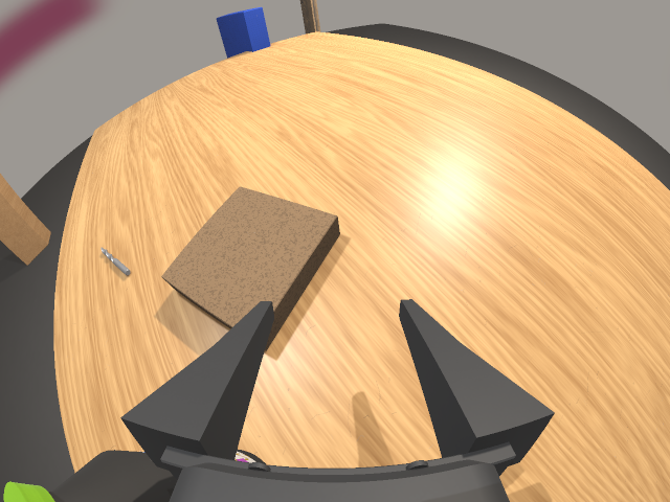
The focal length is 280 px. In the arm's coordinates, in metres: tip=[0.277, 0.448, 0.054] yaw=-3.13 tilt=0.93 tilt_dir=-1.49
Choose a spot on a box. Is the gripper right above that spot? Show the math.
Box: pixel (253, 257)
Spot straight below the gripper: (348, 357)
Error right in the image ≈ -0.087 m
Error up in the image ≈ 0.090 m
Image right, in the arm's axes = (cos(yaw), sin(yaw)) = (cos(-3.13), sin(-3.13)) = (-1.000, -0.012)
Image up, in the arm's axes = (-sin(yaw), cos(yaw)) = (0.012, -1.000)
Move = error right · image right + error up · image up = -0.087 · (-1.000, -0.012) + 0.090 · (0.012, -1.000) = (0.088, -0.089) m
Goal = tip + move = (0.277, 0.448) + (0.088, -0.089) = (0.365, 0.359) m
Length of the move = √(0.088² + (-0.089)²) = 0.125 m
Lined up (within 0.02 m)? 0.125 ≥ 0.02, so no
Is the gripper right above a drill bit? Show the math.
Drill bit: pixel (116, 263)
Spot straight below the gripper: (348, 357)
Error right in the image ≈ -0.324 m
Error up in the image ≈ 0.112 m
Image right, in the arm's axes = (cos(yaw), sin(yaw)) = (cos(-3.13), sin(-3.13)) = (-1.000, -0.012)
Image up, in the arm's axes = (-sin(yaw), cos(yaw)) = (0.012, -1.000)
Move = error right · image right + error up · image up = -0.324 · (-1.000, -0.012) + 0.112 · (0.012, -1.000) = (0.325, -0.108) m
Goal = tip + move = (0.277, 0.448) + (0.325, -0.108) = (0.602, 0.340) m
Length of the move = √(0.325² + (-0.108)²) = 0.342 m
Lined up (within 0.02 m)? 0.342 ≥ 0.02, so no
